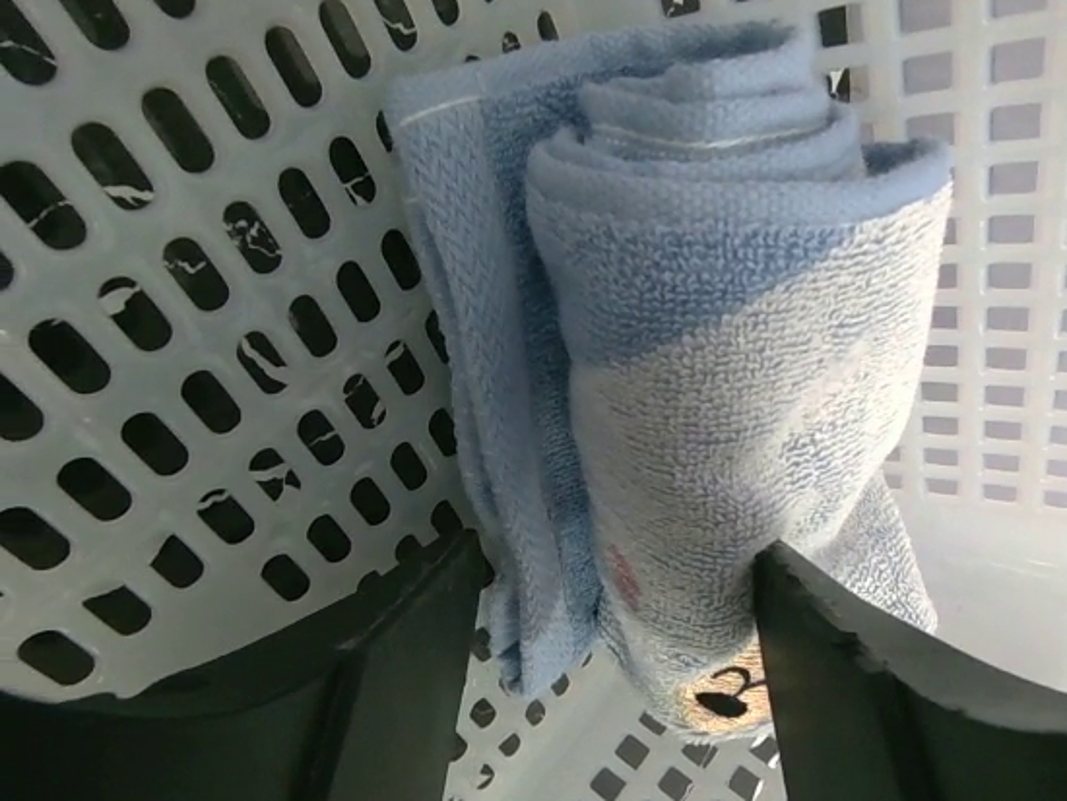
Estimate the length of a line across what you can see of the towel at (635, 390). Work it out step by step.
Actual span ≈ 8.2 cm
Opposite edges: (458, 425), (926, 334)
Span in pixels = sqrt((926 - 458)^2 + (425 - 334)^2) = 477 px
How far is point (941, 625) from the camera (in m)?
0.199
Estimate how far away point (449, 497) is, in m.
0.150
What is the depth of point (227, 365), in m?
0.111
